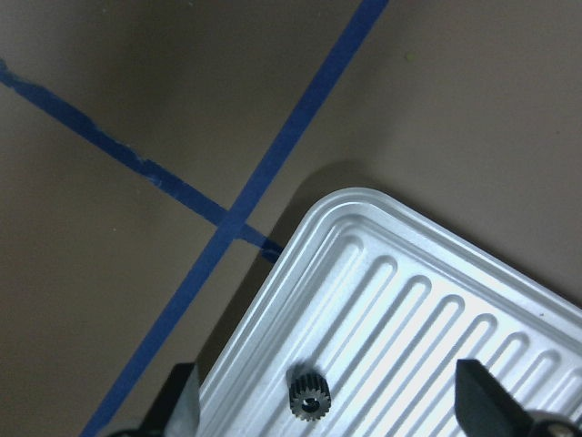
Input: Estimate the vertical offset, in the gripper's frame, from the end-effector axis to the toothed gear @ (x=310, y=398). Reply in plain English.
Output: The up/down offset of the toothed gear @ (x=310, y=398) from the tool axis, in the gripper frame, is 4.7 centimeters down.
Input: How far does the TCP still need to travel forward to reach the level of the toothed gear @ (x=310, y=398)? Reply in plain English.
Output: In the pointing direction, the distance still to close between the jaws and the toothed gear @ (x=310, y=398) is 6.3 centimeters.
